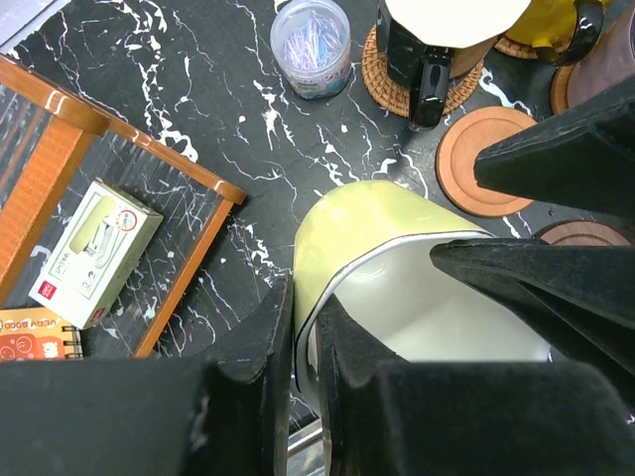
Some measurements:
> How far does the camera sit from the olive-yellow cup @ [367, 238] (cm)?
Close to 11.5 cm.
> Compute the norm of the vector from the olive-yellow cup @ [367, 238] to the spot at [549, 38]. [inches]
~10.9 in
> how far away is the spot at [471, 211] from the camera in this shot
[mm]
I'd say 314 mm.
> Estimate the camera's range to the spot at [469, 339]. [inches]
5.8 in, roughly.
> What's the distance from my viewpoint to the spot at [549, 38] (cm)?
28.4 cm or so.
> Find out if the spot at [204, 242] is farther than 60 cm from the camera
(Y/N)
N
